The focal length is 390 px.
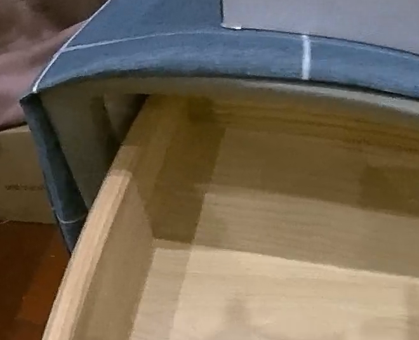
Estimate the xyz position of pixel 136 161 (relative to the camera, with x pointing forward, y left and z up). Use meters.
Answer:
(0.239, 0.045, 0.007)

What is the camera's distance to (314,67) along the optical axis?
0.166 m

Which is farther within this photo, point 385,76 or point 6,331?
point 6,331

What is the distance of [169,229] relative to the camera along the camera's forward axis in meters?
0.287

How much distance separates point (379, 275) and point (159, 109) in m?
0.195

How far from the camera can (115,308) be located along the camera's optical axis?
21.2 centimetres

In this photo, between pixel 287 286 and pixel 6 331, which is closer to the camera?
pixel 287 286

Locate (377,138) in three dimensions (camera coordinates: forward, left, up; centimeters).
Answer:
(32.5, -14.7, 3.4)

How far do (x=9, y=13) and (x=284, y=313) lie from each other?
624 millimetres

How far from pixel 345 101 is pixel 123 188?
13.0 cm

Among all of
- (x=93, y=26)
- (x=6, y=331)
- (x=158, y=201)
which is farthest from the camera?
(x=6, y=331)

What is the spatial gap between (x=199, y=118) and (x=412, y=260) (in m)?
0.217

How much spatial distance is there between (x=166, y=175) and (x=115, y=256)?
0.098 metres

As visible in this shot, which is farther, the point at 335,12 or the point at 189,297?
the point at 189,297

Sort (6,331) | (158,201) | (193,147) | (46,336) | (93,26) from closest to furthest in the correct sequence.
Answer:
(46,336)
(93,26)
(158,201)
(193,147)
(6,331)

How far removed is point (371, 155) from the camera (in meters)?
0.334

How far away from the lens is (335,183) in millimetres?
312

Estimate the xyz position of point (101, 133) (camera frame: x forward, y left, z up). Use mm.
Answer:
(243, 68, 25)

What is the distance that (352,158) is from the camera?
0.331 m

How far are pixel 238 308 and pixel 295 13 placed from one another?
0.183 meters

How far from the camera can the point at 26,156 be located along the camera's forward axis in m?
0.564

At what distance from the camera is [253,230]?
28.3cm

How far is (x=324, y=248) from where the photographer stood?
27.0cm
